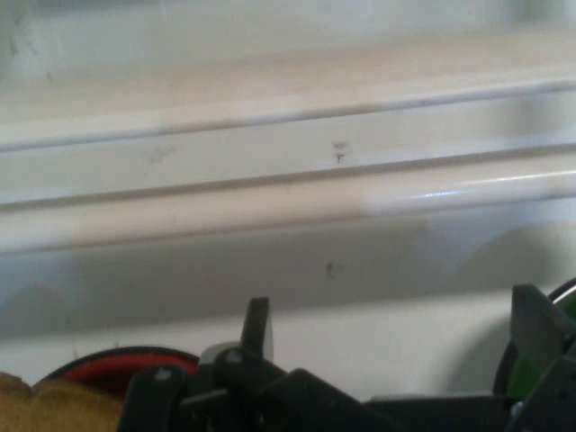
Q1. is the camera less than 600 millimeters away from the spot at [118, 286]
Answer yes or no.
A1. Yes

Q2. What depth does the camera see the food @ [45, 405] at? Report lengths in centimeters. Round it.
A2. 23 centimeters

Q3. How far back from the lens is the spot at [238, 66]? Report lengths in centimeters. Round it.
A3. 33 centimeters

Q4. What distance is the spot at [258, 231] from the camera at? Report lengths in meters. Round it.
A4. 0.32 meters

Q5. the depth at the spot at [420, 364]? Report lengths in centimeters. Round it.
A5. 30 centimeters

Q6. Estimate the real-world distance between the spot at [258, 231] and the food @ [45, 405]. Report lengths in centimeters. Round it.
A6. 14 centimeters

